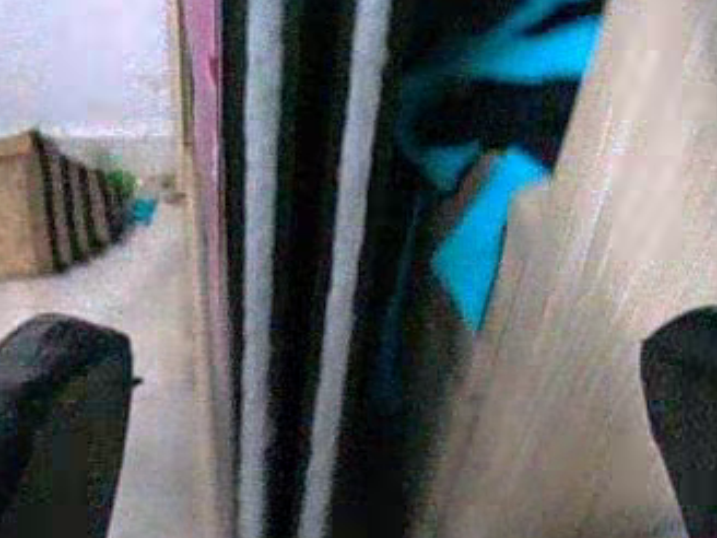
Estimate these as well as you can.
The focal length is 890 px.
please estimate depth for pixel (595, 379)
(in centimetres) Digits only.

44.8

Between pixel (595, 379) and pixel (57, 186), what's the distance? (in centimetres) Digits only.

92.0

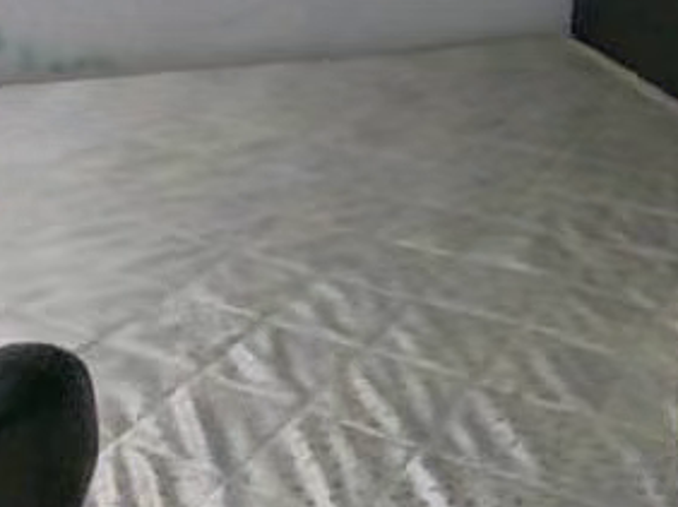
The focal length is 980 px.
please estimate depth for pixel (558, 239)
(in centimetres) Digits only.

95.7

Between pixel (558, 239) and pixel (609, 195), what's the distance? (in centimetres) Digits only.

11.6

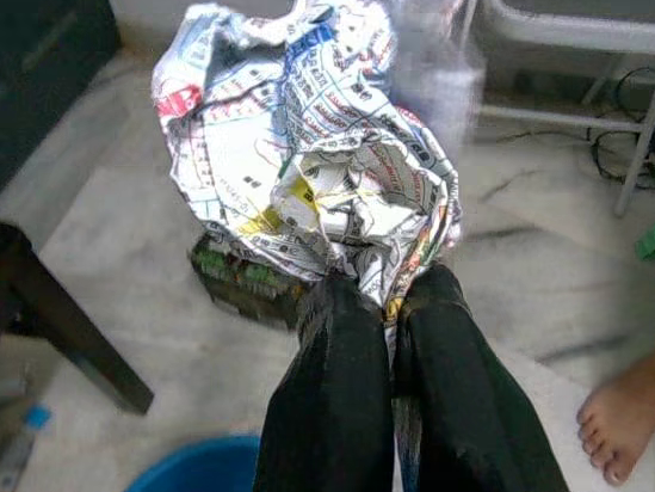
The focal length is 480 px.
please estimate depth for pixel (258, 214)
(in centimetres) Digits only.

9.7

Between pixel (376, 57) and pixel (30, 375), what's the distance? (in centimetres) Digits only.

90.9

